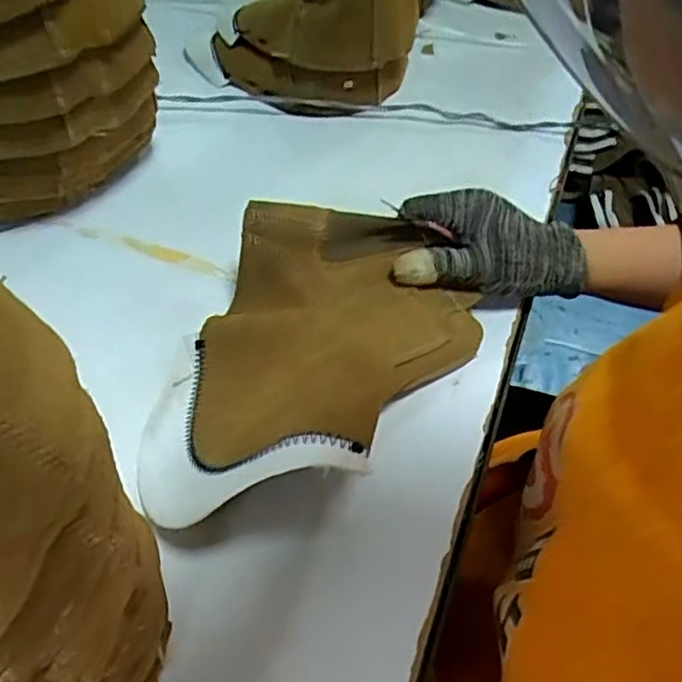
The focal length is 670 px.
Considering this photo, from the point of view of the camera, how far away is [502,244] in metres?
0.464

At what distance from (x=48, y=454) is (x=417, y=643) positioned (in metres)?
0.239

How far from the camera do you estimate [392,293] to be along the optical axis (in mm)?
464

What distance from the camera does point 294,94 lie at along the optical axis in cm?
66.7

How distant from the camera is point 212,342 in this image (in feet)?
1.441

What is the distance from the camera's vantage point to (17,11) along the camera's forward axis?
1.363 ft

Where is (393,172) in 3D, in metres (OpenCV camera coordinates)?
(0.052, -0.164, 0.655)

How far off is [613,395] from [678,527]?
0.356 feet

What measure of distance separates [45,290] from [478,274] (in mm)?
302

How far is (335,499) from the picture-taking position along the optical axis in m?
0.383

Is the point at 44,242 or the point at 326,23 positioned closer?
the point at 44,242

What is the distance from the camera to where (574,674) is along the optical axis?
27.3 centimetres

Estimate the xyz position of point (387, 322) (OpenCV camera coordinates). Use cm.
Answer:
(3.0, -1.2, 44.0)

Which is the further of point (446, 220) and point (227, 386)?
point (446, 220)

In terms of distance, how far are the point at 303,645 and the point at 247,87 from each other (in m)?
0.557

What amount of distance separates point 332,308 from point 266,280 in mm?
51

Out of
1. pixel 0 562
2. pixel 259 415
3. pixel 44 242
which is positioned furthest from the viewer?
pixel 44 242

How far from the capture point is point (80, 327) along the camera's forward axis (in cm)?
46.6

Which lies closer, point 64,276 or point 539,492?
point 539,492

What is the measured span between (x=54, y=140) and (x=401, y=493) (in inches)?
13.61

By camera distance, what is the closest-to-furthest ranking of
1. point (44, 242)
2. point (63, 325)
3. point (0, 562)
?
point (0, 562) < point (63, 325) < point (44, 242)

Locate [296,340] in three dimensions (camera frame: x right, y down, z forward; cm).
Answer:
(-2.8, 0.0, 42.3)

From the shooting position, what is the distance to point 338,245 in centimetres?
46.2
